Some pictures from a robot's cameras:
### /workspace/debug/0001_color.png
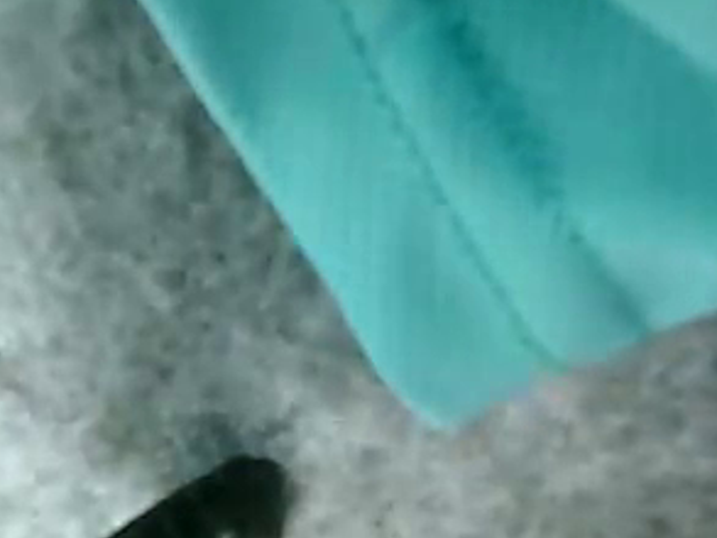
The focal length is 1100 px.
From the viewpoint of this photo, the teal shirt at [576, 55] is 8 centimeters away.
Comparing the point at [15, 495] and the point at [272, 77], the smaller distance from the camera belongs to the point at [272, 77].
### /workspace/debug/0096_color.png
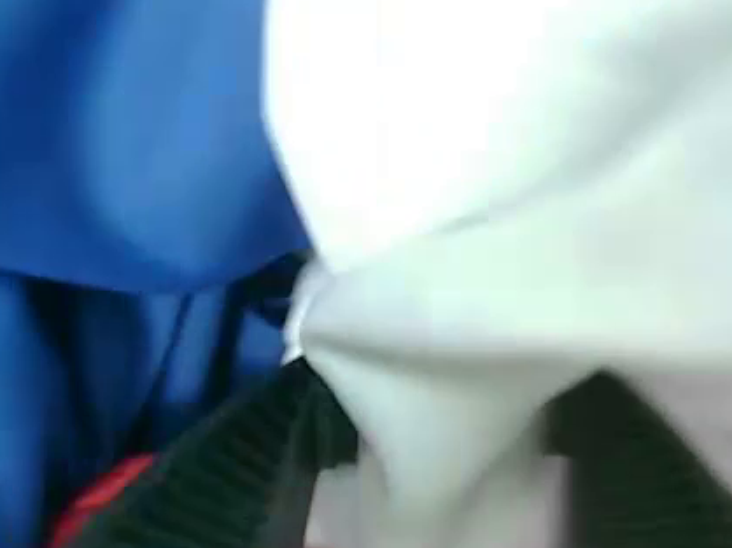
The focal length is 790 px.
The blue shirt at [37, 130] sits 11 centimeters from the camera.
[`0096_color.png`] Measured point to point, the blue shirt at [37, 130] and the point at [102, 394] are 5 centimeters apart.
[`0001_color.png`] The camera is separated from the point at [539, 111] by 8 centimeters.
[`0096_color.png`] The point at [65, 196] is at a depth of 11 centimeters.
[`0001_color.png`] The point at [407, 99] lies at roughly 8 centimeters from the camera.
